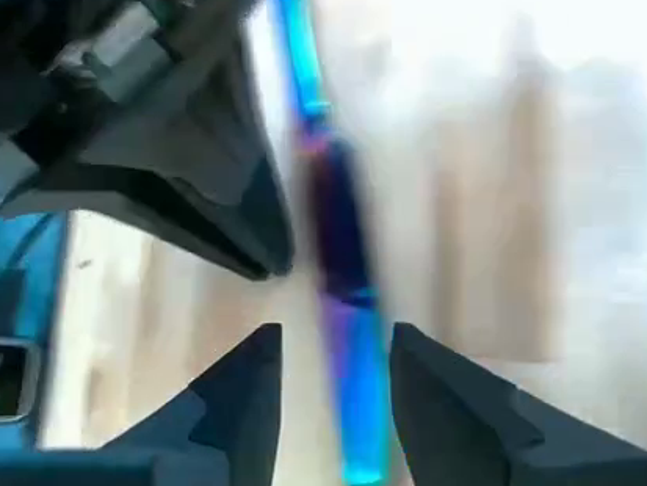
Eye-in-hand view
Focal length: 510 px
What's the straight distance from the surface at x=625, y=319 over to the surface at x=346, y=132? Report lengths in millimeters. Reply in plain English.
As the crow flies, the surface at x=625, y=319 to the surface at x=346, y=132 is 79 millimeters.
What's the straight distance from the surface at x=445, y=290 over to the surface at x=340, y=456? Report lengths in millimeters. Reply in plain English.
As the crow flies, the surface at x=445, y=290 to the surface at x=340, y=456 is 48 millimeters.
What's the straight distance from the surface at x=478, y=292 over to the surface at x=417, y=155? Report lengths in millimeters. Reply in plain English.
As the crow flies, the surface at x=478, y=292 to the surface at x=417, y=155 is 36 millimeters.
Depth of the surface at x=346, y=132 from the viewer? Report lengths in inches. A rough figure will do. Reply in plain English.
The surface at x=346, y=132 is at a depth of 5 inches.
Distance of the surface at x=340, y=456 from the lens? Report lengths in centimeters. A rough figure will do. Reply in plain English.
From the viewpoint of this photo, the surface at x=340, y=456 is 12 centimeters away.
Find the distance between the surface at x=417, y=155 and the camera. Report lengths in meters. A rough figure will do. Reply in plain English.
The depth of the surface at x=417, y=155 is 0.12 meters.
